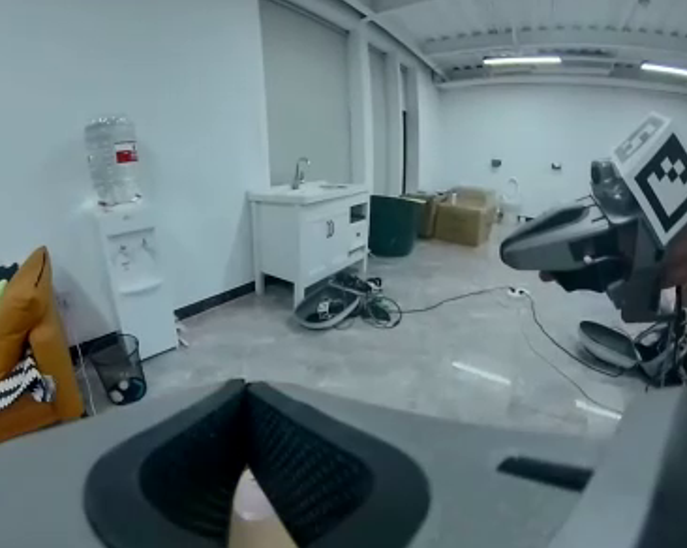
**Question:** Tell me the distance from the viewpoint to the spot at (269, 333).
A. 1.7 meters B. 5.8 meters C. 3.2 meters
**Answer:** A

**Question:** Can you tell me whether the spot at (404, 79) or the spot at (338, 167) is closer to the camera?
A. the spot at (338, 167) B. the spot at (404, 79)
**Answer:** A

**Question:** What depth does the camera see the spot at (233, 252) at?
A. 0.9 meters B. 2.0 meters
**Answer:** B

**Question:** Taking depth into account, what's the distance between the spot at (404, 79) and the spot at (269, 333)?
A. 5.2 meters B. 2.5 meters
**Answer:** A

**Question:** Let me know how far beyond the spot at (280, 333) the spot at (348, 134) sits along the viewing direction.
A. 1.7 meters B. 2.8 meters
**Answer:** A

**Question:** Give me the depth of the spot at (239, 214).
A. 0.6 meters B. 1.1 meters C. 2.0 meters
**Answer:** C

